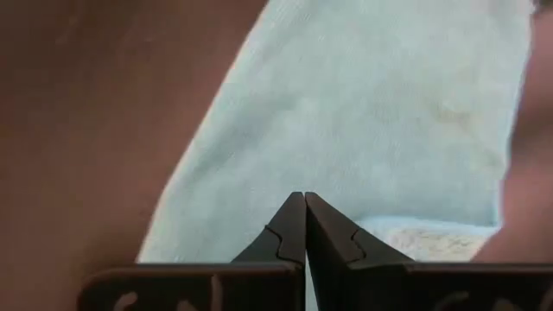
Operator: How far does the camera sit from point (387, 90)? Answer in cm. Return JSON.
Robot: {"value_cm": 16.2}
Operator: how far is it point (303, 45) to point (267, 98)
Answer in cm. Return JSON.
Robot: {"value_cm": 3.9}
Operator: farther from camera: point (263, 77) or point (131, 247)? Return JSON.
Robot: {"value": "point (263, 77)"}
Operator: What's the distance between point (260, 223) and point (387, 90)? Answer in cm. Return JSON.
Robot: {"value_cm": 10.5}
